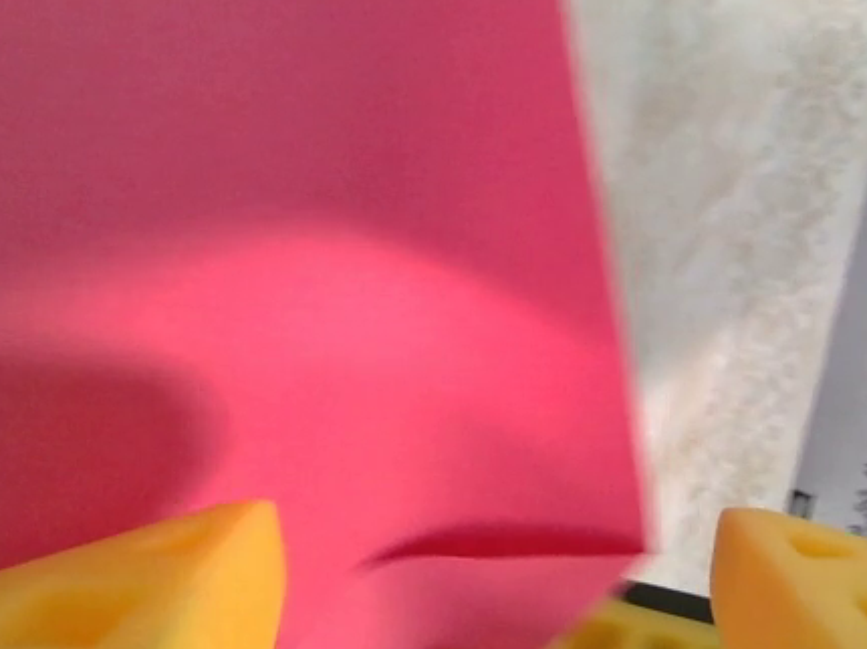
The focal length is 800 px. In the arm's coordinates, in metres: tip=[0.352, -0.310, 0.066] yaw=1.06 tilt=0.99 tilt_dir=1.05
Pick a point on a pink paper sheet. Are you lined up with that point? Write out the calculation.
Pink paper sheet: pixel (234, 220)
Spot straight below the gripper: (219, 396)
Error right in the picture ≈ 0.001 m
Error up in the picture ≈ 0.031 m
Picture right, in the arm's axes = (cos(yaw), sin(yaw)) = (cos(1.06), sin(1.06)) = (0.489, 0.872)
Picture up, in the arm's axes = (-sin(yaw), cos(yaw)) = (-0.872, 0.489)
Move = error right × picture right + error up × picture up = 0.001 × (0.489, 0.872) + 0.031 × (-0.872, 0.489) = (-0.027, 0.016) m
Target = tip + move = (0.352, -0.310) + (-0.027, 0.016) = (0.325, -0.294) m
Distance to move = √((-0.027)² + 0.016²) = 0.031 m
Lined up (within 0.02 m)? 0.031 ≥ 0.02, so no
